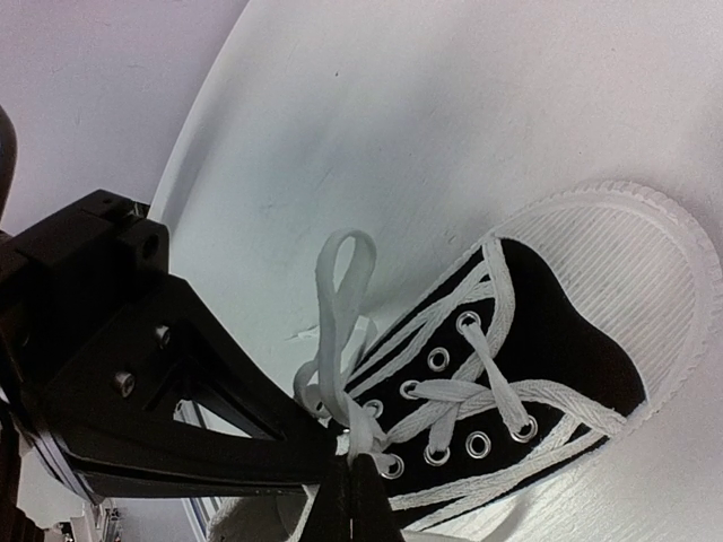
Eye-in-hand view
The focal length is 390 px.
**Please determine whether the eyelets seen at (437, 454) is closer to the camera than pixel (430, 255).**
yes

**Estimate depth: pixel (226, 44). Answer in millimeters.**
492 mm

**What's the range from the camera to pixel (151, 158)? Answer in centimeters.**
56.4 cm

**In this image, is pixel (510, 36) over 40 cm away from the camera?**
no

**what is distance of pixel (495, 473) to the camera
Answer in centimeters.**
10.2 cm

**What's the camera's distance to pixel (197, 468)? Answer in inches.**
3.5 in

